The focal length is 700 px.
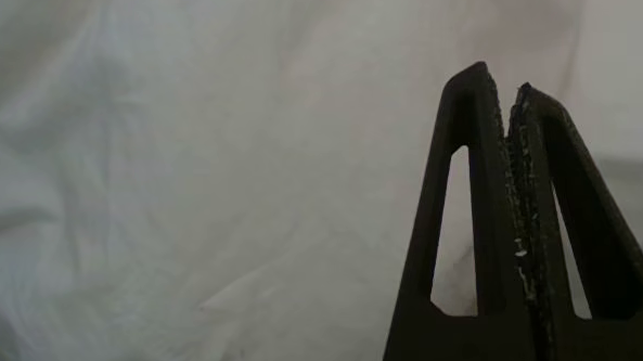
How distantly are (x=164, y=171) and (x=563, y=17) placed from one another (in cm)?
23.9

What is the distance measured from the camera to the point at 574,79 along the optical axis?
0.392 m

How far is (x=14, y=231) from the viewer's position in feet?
1.196

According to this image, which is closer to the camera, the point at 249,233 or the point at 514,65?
the point at 249,233

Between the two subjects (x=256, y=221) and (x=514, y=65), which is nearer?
(x=256, y=221)

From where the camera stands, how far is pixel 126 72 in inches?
12.78

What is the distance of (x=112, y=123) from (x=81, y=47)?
3.9cm

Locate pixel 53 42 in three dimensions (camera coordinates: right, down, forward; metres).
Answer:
(-0.118, -0.063, 0.342)

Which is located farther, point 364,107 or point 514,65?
point 514,65

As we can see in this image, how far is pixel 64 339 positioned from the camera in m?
0.332

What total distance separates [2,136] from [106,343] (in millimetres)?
113

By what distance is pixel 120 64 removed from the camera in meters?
0.326

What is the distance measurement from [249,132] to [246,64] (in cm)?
3.0

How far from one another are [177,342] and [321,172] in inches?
3.66

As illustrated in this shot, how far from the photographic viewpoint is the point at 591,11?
0.423 m

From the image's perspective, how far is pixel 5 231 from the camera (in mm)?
367

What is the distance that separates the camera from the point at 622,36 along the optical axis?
0.406 m

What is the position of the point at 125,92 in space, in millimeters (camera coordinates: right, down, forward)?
(-83, -39, 325)

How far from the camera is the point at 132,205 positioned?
322 mm

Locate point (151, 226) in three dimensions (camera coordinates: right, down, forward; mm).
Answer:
(-70, 19, 319)

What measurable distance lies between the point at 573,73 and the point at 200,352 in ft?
0.832
